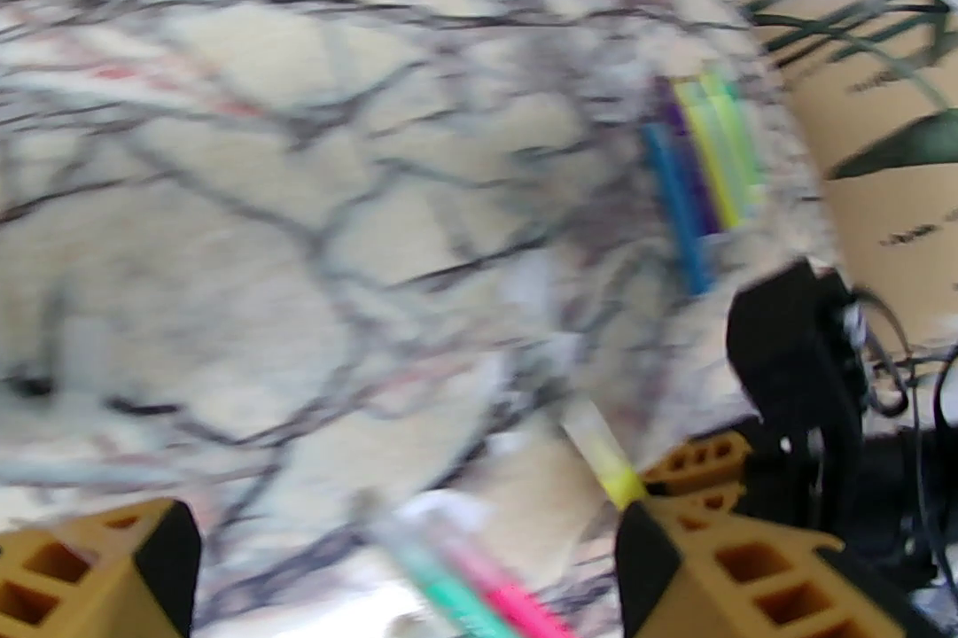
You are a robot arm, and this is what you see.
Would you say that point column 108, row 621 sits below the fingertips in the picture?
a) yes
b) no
a
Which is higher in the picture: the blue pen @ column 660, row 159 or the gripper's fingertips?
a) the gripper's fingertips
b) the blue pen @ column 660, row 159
b
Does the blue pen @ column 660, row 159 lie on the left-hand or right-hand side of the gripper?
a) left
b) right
b
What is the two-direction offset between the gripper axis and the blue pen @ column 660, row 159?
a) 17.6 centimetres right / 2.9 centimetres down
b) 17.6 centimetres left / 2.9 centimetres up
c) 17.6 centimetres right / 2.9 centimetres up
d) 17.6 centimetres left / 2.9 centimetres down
a
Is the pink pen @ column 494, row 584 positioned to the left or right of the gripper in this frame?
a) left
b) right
b
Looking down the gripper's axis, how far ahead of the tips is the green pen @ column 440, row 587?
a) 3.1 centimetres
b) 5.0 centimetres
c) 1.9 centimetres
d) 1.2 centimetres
b
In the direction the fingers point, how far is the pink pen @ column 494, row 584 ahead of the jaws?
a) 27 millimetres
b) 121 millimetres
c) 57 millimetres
c
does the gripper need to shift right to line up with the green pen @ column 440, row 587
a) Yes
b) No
a
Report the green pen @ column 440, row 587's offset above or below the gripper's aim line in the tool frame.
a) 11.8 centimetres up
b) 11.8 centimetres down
b
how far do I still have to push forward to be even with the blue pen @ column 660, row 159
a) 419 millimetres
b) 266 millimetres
b
